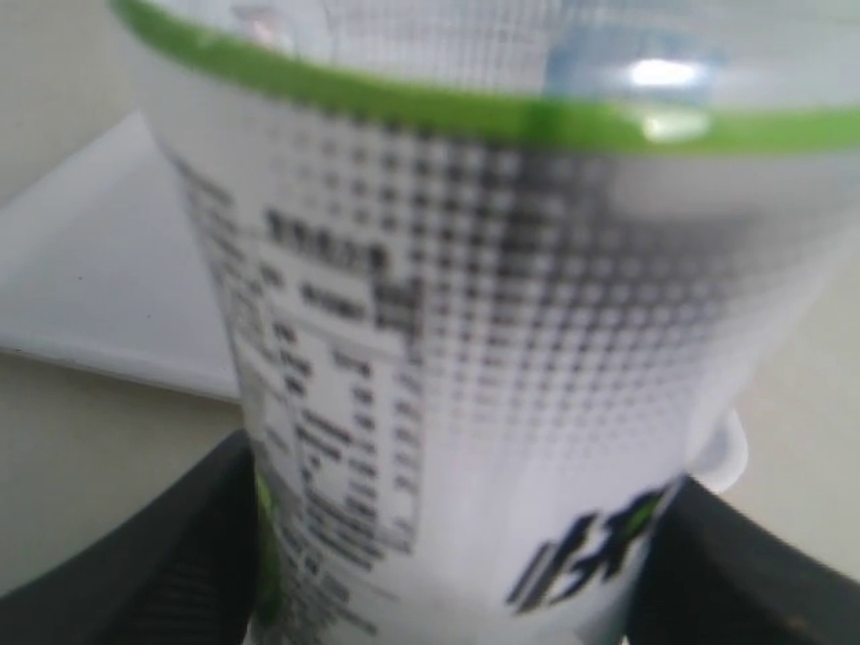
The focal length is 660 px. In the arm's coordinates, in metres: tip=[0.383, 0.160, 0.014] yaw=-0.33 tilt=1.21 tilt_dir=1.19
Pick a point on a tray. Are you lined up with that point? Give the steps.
Tray: at (94, 268)
Spot straight below the gripper: (388, 629)
Offset right in the image ≈ -0.113 m
Offset up in the image ≈ 0.120 m
Image right, in the arm's axes = (cos(yaw), sin(yaw)) = (cos(-0.33), sin(-0.33)) = (0.946, -0.324)
Image up, in the arm's axes = (-sin(yaw), cos(yaw)) = (0.324, 0.946)
Move = offset right * image right + offset up * image up = -0.113 * (0.946, -0.324) + 0.120 * (0.324, 0.946) = (-0.068, 0.150) m
Goal = tip + move = (0.383, 0.160) + (-0.068, 0.150) = (0.315, 0.310) m
Length of the move = sqrt((-0.068)^2 + 0.150^2) = 0.165 m
Lined up (within 0.02 m)? 0.165 >= 0.02, so no
